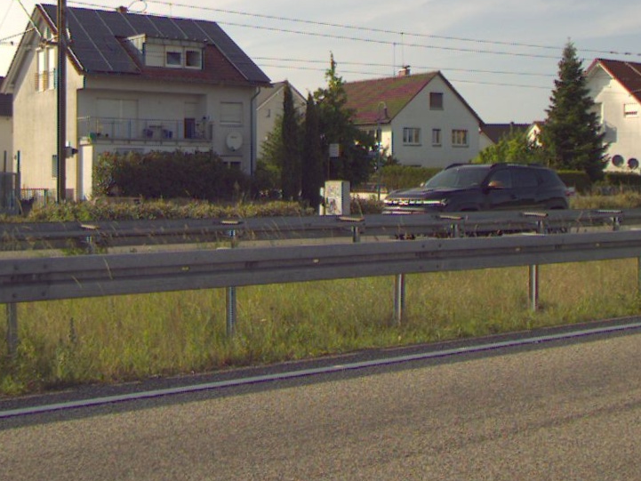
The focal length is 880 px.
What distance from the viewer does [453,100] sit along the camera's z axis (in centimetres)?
7345

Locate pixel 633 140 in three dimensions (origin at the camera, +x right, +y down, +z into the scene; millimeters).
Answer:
(25478, -8158, 77747)

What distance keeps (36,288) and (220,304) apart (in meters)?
1.79

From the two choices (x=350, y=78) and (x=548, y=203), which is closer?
(x=548, y=203)

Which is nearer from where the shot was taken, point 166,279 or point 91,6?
point 166,279

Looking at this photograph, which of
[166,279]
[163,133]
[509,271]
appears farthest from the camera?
[163,133]

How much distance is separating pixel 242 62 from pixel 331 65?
502 cm

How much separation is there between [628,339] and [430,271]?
298cm

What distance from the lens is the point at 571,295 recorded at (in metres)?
10.4

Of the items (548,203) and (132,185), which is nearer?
(548,203)

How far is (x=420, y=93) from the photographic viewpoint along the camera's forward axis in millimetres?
70758

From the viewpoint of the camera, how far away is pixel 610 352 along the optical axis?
7.46 m

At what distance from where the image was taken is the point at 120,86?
45.3 meters

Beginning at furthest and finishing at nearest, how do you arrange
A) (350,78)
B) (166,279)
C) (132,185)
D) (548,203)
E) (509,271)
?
(350,78), (132,185), (548,203), (509,271), (166,279)

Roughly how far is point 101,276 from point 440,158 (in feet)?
222

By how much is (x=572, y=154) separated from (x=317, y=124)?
73.7 ft

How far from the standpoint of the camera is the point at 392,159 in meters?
62.4

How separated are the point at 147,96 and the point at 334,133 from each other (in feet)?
34.0

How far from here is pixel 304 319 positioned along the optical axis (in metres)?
8.14

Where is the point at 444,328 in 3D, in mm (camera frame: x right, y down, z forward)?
(1060, 739, 8214)

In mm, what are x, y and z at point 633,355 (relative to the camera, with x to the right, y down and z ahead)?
(2347, 824, 7364)

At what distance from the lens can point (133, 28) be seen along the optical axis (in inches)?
1864

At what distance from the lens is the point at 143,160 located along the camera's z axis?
41902mm
